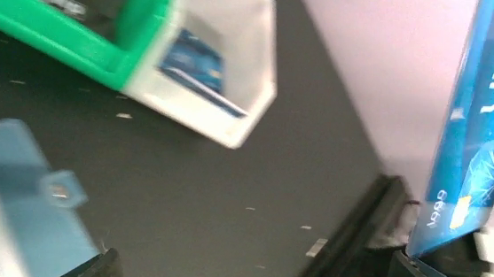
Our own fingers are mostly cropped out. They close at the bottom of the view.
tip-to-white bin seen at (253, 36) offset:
6 mm left, 19 mm up, 351 mm forward
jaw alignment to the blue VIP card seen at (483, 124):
68 mm right, 35 mm up
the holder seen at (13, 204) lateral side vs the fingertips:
left
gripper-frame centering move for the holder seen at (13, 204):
142 mm left, 43 mm down
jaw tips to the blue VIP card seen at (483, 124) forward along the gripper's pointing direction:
25 mm
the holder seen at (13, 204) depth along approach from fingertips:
95 mm
